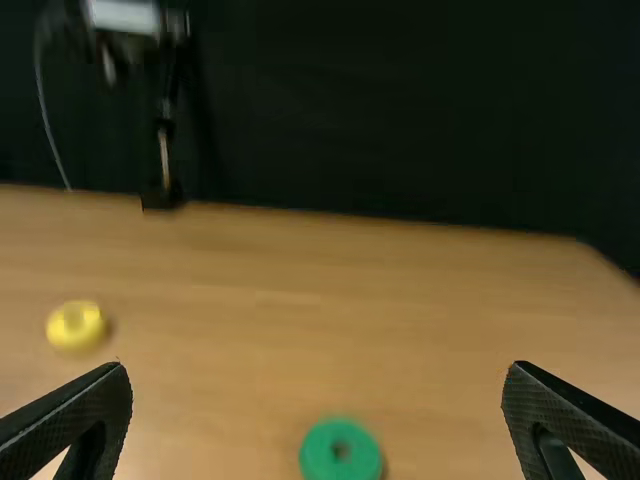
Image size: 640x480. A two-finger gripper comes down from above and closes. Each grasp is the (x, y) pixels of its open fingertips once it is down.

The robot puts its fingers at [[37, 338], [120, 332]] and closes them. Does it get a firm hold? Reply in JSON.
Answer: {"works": true}

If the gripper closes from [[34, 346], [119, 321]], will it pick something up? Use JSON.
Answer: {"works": true}

